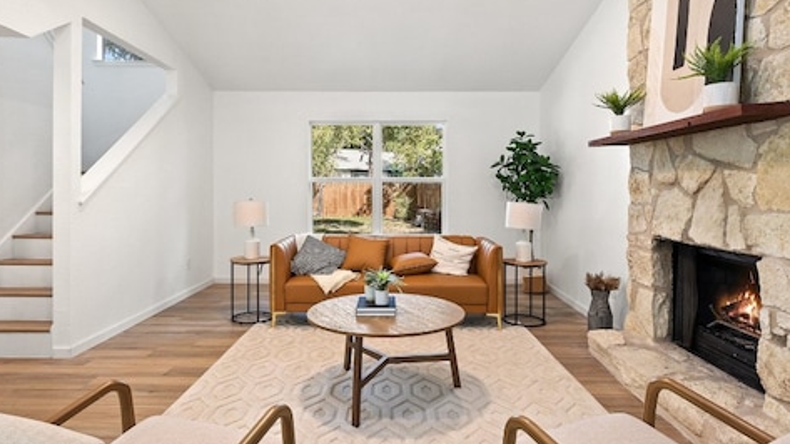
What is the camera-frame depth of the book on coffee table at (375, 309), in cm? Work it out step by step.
Edge pixels: (355, 306), (396, 306)
Real size parallel to the image plane ≈ 26.3 cm
Apparent size = 396 - 355 = 41 px
Focal length ≈ 490 px
Distance = focal length * real size / apparent size = 490 * 26.3 / 41 = 314.3 cm
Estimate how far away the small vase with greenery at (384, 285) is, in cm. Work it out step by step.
Edge pixels: (382, 268), (382, 307)
Real size parallel to the image plane ≈ 25.6 cm
Apparent size = 307 - 268 = 39 px
Distance = focal length * real size / apparent size = 490 * 25.6 / 39 = 321.6 cm
